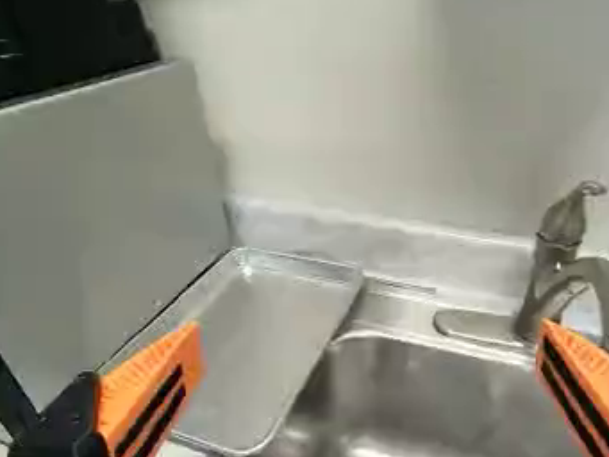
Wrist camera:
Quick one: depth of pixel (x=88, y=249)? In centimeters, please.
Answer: 49.1 centimeters
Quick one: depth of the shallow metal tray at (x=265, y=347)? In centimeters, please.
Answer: 56.8 centimeters
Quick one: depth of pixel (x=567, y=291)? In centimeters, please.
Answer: 40.5 centimeters
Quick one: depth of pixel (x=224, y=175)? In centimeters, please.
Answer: 75.4 centimeters
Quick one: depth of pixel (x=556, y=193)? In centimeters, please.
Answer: 52.5 centimeters
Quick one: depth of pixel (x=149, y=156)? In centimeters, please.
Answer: 54.3 centimeters
